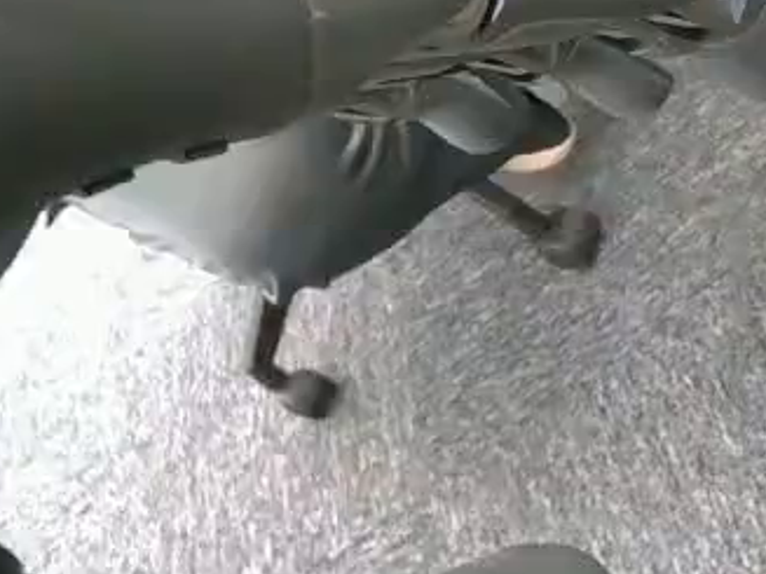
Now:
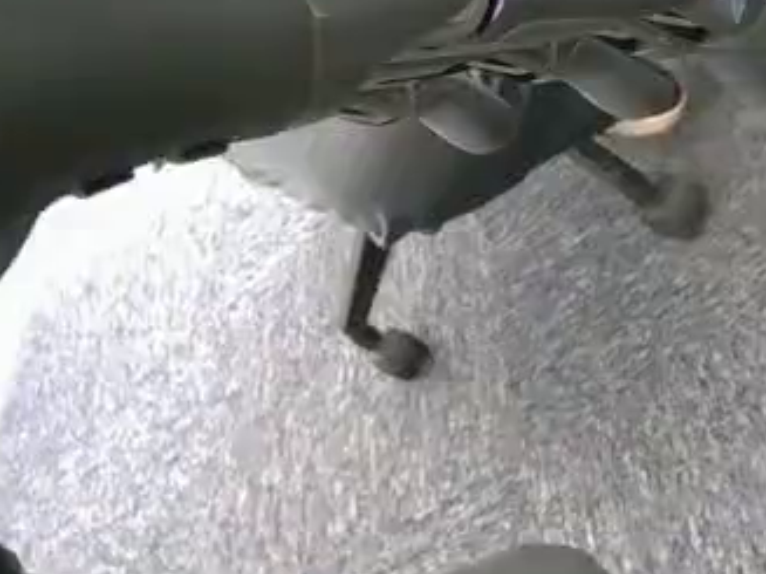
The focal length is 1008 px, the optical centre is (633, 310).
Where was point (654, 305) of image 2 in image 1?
[553, 335]
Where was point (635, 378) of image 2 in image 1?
[538, 407]
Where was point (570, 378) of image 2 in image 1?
[476, 410]
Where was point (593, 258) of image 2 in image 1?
[494, 291]
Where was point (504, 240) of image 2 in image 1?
[408, 275]
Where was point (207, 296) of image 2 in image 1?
[113, 344]
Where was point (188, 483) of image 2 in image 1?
[100, 534]
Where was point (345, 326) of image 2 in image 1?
[252, 369]
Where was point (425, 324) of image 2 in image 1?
[333, 362]
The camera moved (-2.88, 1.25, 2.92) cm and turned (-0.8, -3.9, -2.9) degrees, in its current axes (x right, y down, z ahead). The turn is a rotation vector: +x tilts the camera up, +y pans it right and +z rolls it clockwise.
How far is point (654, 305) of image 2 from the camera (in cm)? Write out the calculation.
In image 1: (553, 335)
Lens distortion: small
Corrected for the turn = (553, 335) rotated by (0.8, 3.9, 2.9) degrees = (621, 319)
Disparity in x = 621 - 654 = -33 px
Pixels from centre = 621 - 633 = -12 px
Depth = (focal length * move right - pixels from centre * move ahead) / disparity = (1008 * (-2.88) - (-12) * 2.92) / (-33) = (-2903.04 - (-35.04)) / (-33) = -2868 / (-33) = 86.9 cm
